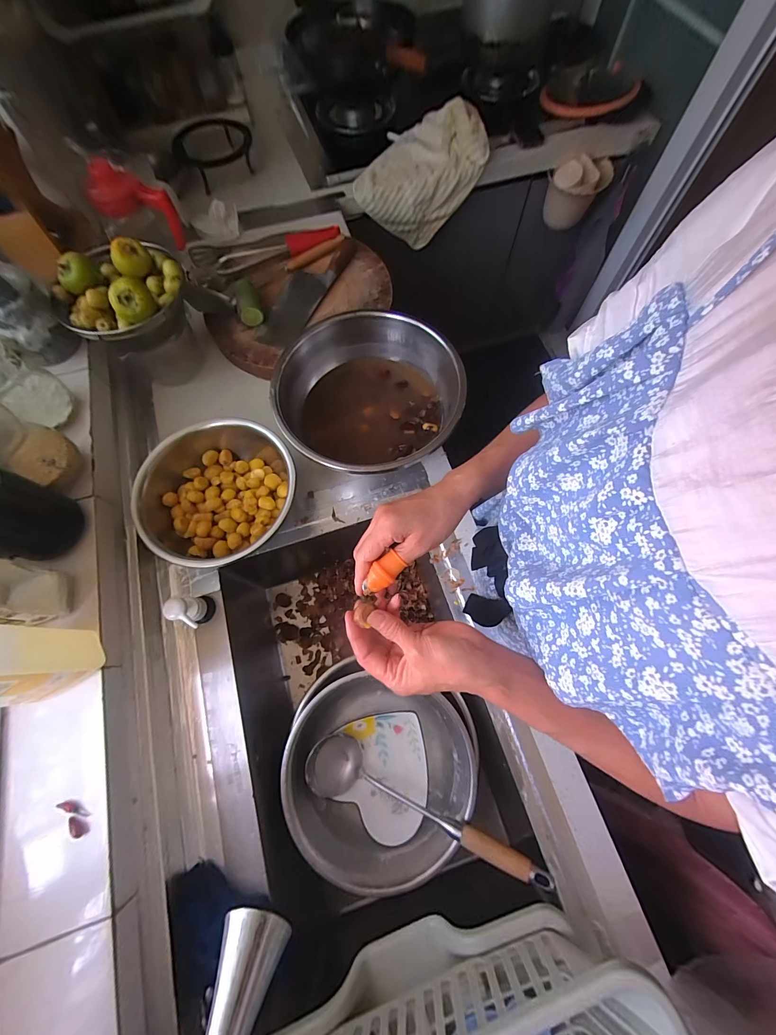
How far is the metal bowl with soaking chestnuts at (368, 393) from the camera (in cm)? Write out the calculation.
Endpoints: (269, 393), (466, 393)
Real size: about 34.0 cm
Size in the image = 466 - 269 = 197 px
Focal length: about 350 px
Depth = focal length * real size / size in the image = 350 * 34.0 / 197 = 60.4 cm
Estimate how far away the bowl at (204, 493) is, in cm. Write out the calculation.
Endpoints: (131, 492), (295, 491)
Real size: about 26.9 cm
Size in the image = sqrt((295 - 131)^2 + (492 - 491)^2) = 164 px
Depth = focal length * real size / size in the image = 350 * 26.9 / 164 = 57.4 cm
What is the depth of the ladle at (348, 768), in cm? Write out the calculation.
Endpoints: (305, 775), (552, 879)
Real size: about 39.6 cm
Size in the image = sqrt((552 - 305)^2 + (879 - 775)^2) = 268 px
Depth = focal length * real size / size in the image = 350 * 39.6 / 268 = 51.7 cm
